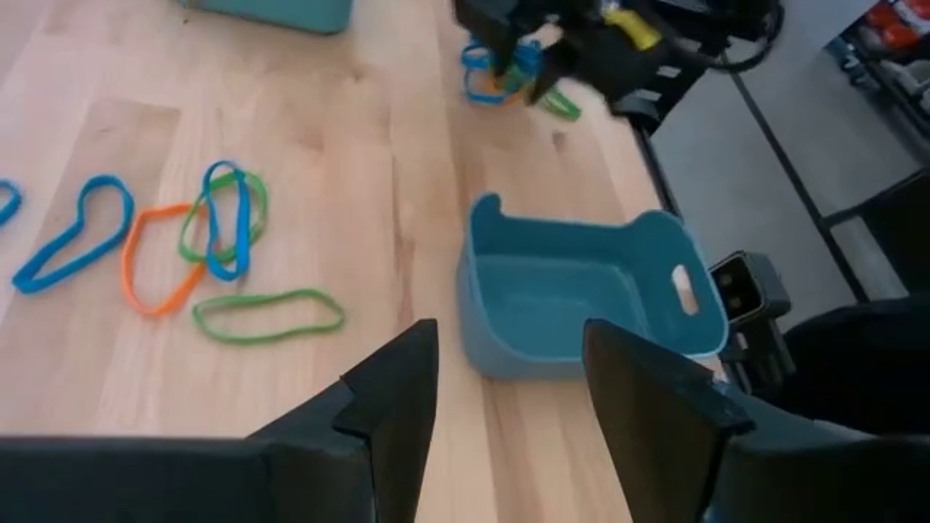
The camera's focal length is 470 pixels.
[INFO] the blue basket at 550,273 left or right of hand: right
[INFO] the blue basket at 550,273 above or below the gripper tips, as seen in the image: above
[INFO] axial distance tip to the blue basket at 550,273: 8 in
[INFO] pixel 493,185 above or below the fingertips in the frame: above
